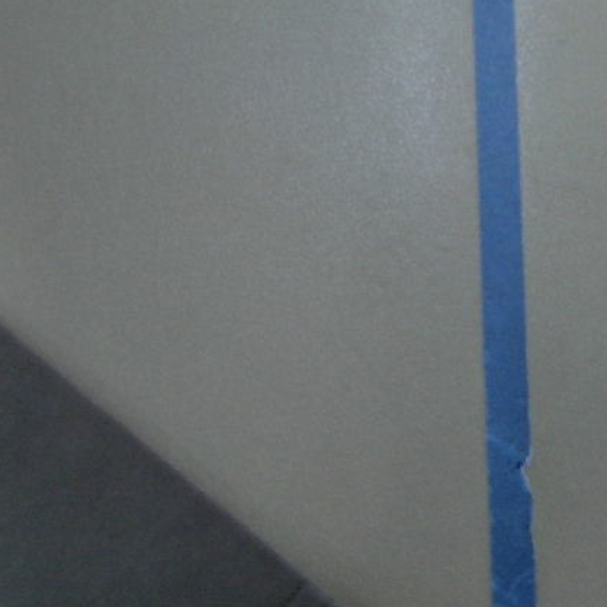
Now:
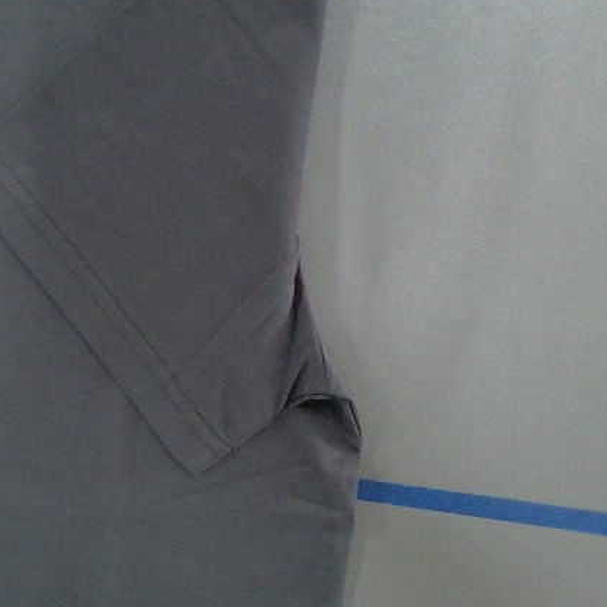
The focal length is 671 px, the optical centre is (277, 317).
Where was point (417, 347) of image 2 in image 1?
out of view
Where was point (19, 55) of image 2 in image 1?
out of view
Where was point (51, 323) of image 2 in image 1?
out of view
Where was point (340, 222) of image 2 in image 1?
out of view
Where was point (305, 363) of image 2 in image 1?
out of view
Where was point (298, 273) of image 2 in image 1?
out of view
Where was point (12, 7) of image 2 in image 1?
out of view
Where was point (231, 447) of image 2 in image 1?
out of view
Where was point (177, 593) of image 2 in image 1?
out of view
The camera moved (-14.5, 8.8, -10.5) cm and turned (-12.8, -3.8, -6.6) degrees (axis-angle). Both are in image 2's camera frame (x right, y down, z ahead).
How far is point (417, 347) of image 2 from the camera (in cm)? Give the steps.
Same point in image 1: out of view, so can't triangulate
Estimated depth ≈ 28.7 cm
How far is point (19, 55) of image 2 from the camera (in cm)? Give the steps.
Same point in image 1: out of view, so can't triangulate
Estimated depth ≈ 29.1 cm
